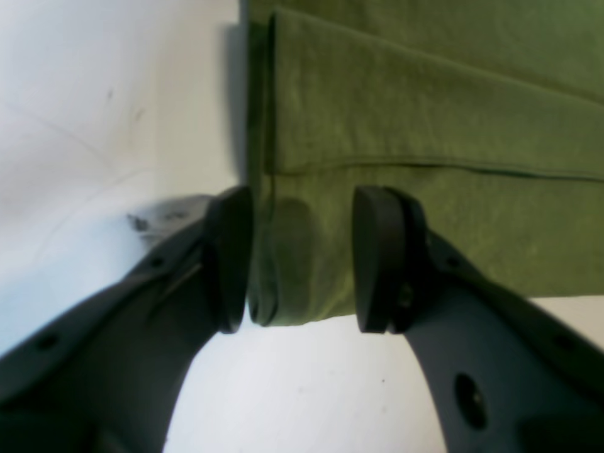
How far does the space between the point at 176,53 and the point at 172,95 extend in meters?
0.014

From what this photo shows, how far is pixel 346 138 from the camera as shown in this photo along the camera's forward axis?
12.2 cm

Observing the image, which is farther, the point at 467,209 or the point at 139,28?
the point at 467,209

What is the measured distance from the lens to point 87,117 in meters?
0.104

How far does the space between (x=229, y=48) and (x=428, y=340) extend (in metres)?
0.110

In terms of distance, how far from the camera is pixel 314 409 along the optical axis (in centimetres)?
13.8

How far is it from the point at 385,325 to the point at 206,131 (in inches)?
3.28

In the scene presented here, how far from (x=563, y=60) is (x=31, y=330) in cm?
24.8

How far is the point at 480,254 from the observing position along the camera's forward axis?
0.155 metres

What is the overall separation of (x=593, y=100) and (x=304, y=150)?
6.77 inches

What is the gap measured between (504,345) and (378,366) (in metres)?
0.097

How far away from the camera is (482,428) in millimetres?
68

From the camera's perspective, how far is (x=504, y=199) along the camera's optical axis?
157mm

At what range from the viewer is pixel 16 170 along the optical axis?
99 mm

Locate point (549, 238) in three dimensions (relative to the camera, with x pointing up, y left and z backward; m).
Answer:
(-0.006, -0.128, -0.172)

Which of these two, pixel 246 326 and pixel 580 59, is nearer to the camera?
pixel 246 326

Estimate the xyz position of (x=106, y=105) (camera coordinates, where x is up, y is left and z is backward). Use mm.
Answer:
(37, 59, -106)

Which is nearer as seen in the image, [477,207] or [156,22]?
[156,22]

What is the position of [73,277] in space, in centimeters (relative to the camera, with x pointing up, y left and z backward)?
(-1.5, 6.9, -10.4)

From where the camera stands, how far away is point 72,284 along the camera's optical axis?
0.104 metres

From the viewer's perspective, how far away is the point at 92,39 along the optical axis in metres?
0.104
